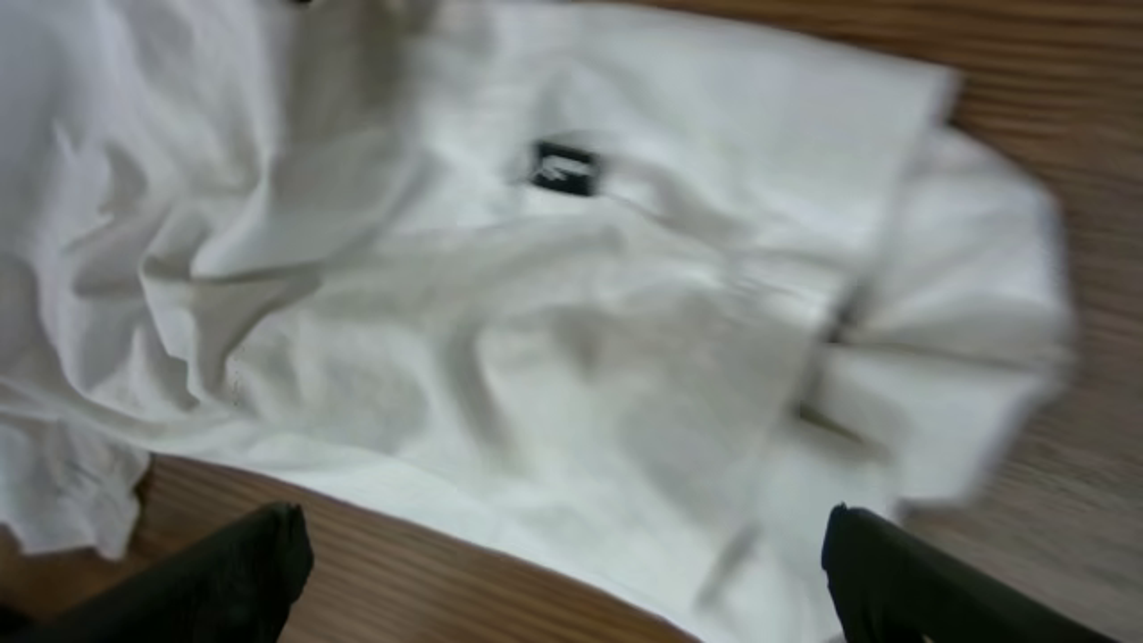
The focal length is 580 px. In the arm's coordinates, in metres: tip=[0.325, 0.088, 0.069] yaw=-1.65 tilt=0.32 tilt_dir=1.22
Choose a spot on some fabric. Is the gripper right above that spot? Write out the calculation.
Fabric: pixel (600, 377)
Where the gripper would land: (652, 350)
Offset right in the picture ≈ -0.014 m
Offset up in the picture ≈ -0.010 m
Picture right, in the arm's axes = (cos(yaw), sin(yaw)) = (cos(-1.65), sin(-1.65)) = (-0.079, -0.997)
Picture up, in the arm's axes = (-sin(yaw), cos(yaw)) = (0.997, -0.079)
Move = offset right × picture right + offset up × picture up = -0.014 × (-0.079, -0.997) + (-0.010) × (0.997, -0.079) = (-0.009, 0.015) m
Target = tip + move = (0.325, 0.088) + (-0.009, 0.015) = (0.316, 0.103) m
Length of the move = √((-0.009)² + 0.015²) = 0.017 m
Lined up (within 0.02 m)? 0.017 < 0.02, so yes
